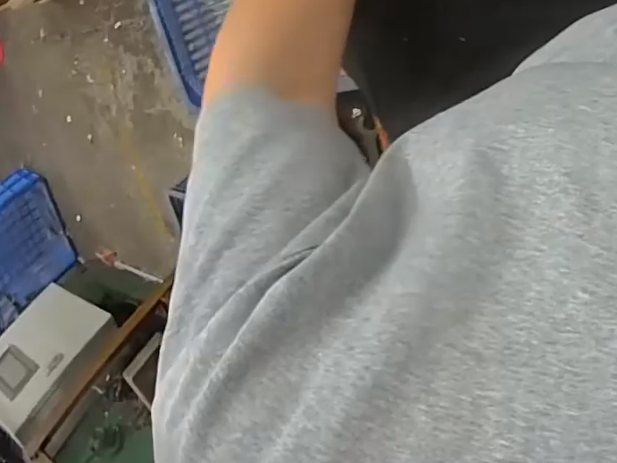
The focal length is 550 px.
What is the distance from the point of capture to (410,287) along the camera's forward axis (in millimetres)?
174

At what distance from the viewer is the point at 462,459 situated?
0.150m

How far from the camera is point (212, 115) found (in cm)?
28.6

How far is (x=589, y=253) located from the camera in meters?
0.158

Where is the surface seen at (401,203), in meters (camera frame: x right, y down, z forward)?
(0.038, -0.011, 0.218)

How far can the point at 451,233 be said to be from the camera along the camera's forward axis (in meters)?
0.176

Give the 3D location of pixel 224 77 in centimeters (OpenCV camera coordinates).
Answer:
(-5.1, -8.1, 30.1)

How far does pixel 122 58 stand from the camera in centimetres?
137.3

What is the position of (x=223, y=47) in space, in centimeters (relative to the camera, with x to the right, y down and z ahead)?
(-5.5, -10.0, 30.5)

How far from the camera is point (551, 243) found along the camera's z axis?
6.51 inches

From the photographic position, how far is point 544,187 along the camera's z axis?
6.84 inches

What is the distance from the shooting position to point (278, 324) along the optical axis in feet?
0.625
